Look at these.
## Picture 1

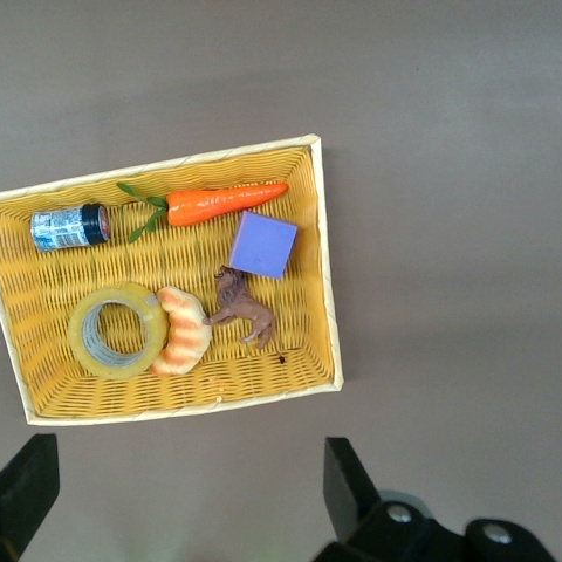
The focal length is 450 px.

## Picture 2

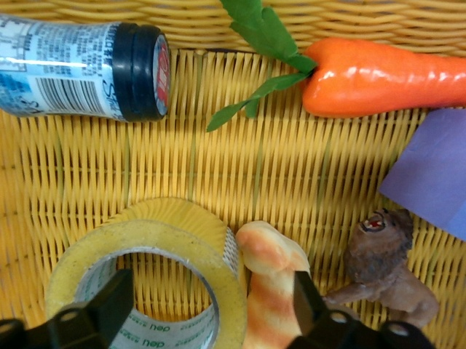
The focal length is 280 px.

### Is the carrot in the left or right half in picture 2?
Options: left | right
right

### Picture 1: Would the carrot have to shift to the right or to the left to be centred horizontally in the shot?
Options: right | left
right

